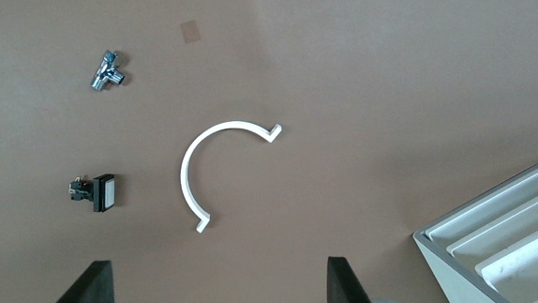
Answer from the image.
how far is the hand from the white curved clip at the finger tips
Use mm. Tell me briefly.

That's about 374 mm.

